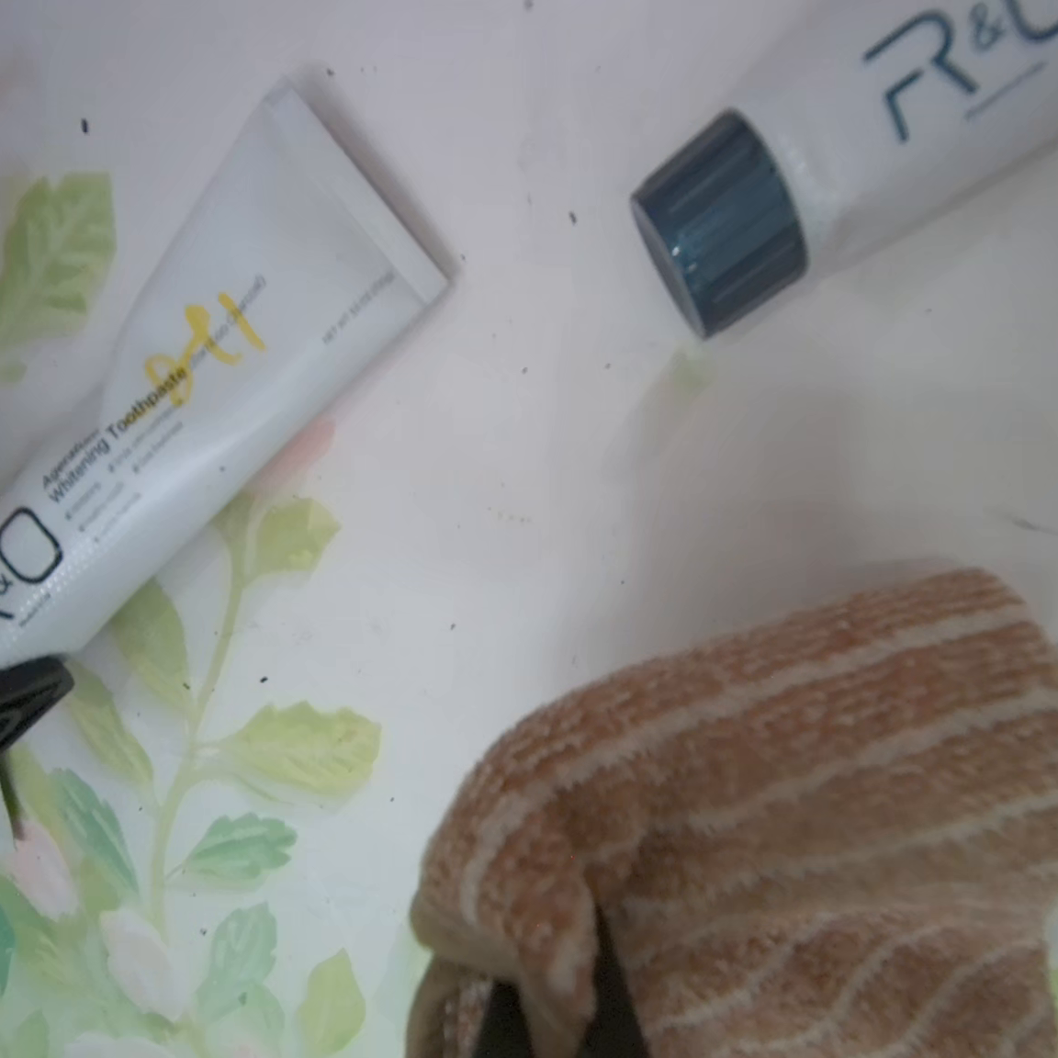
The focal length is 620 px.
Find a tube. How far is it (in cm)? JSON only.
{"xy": [292, 281], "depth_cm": 13.3}
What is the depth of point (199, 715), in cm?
18.6
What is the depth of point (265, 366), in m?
0.138
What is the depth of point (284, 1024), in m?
0.210
